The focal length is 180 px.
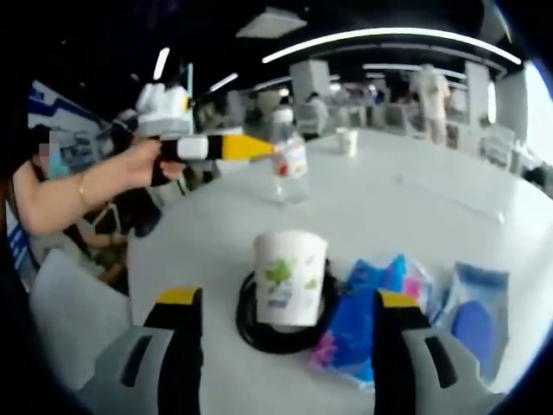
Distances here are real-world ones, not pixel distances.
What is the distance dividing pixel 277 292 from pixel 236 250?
0.507 ft

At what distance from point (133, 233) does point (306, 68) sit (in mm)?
4960

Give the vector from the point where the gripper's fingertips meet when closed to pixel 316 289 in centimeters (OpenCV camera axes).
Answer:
(1.7, 1.2, 1.9)

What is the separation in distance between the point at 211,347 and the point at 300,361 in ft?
0.312

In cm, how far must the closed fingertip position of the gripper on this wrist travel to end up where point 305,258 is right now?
3.0

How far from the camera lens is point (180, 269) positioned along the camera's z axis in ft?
0.823

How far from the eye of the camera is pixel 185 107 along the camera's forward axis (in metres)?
0.188

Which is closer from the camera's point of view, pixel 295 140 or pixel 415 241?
pixel 415 241

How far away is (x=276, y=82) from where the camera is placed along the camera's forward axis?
4001 millimetres

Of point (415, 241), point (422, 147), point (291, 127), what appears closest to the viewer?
point (415, 241)

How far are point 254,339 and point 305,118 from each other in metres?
3.098

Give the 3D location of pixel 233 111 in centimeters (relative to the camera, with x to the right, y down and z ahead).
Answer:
(-138.2, -271.0, 436.8)

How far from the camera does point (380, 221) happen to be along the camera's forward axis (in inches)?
10.74

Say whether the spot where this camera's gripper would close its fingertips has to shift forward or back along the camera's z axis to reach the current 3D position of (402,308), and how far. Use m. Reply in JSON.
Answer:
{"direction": "back", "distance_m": 0.052}

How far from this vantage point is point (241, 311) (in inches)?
6.98

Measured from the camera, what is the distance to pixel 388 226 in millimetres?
260

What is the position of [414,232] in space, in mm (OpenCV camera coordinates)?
(205, 33, 236)

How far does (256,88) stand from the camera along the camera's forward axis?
413.9 centimetres

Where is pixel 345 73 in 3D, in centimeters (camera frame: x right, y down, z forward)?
(146.1, -332.1, 332.2)

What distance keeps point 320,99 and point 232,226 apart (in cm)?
303.7

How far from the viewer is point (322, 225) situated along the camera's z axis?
0.955 ft

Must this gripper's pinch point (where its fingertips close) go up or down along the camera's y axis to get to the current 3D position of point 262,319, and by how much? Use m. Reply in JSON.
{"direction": "down", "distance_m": 0.036}

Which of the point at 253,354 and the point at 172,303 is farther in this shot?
the point at 253,354

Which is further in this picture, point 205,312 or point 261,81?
point 261,81

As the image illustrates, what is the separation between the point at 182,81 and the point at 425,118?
2502mm

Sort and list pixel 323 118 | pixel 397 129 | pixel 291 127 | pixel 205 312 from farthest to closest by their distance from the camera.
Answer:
1. pixel 323 118
2. pixel 397 129
3. pixel 291 127
4. pixel 205 312

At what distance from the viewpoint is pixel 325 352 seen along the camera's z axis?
0.395 feet
